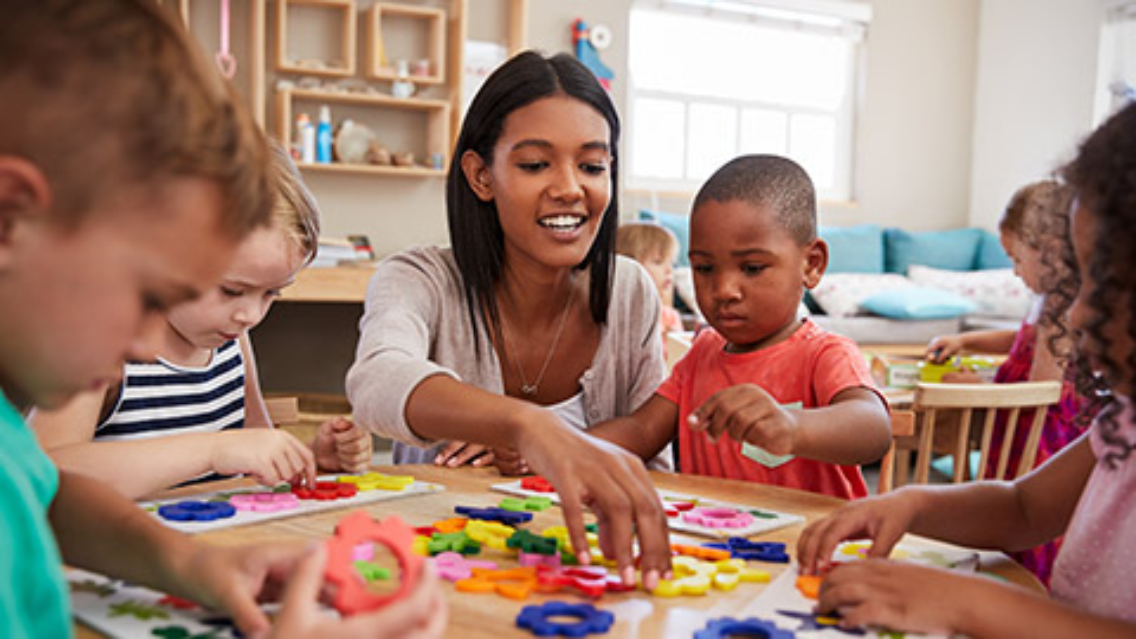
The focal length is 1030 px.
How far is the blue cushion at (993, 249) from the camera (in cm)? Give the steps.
Edge pixels: (987, 230), (987, 269)
Real size ≈ 24.4 cm
Size in pixels = 269 - 230 = 39 px
Depth = focal length · real size / size in pixels = 1030 · 24.4 / 39 = 644.4 cm
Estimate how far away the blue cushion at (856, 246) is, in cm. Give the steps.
Edge pixels: (820, 235), (882, 235)
Real size ≈ 36.8 cm
Size in pixels = 882 - 820 = 62 px
Depth = focal length · real size / size in pixels = 1030 · 36.8 / 62 = 611.4 cm
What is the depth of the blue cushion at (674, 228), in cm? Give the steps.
Edge pixels: (676, 214), (676, 266)
Real size ≈ 28.1 cm
Size in pixels = 266 - 214 = 52 px
Depth = focal length · real size / size in pixels = 1030 · 28.1 / 52 = 556.6 cm
